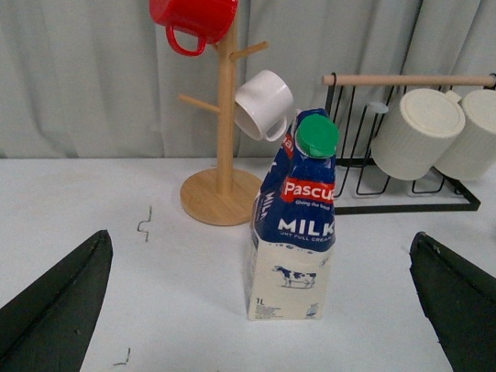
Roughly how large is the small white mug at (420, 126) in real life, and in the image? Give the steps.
Physical size ≈ 12.5 cm
Opposite edges: (383, 170), (451, 91)
Apparent size = √((451 - 383)² + (170 - 91)²) = 104 px
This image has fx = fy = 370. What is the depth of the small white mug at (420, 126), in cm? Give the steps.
Distance from the camera = focal length · physical size / apparent size = 370 · 12.5 / 104 = 44.5 cm
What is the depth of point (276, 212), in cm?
28.3
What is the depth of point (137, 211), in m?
0.501
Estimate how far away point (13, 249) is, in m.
0.439
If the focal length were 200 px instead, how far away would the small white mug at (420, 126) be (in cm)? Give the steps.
Distance from the camera = focal length · physical size / apparent size = 200 · 12.5 / 104 = 24.0 cm
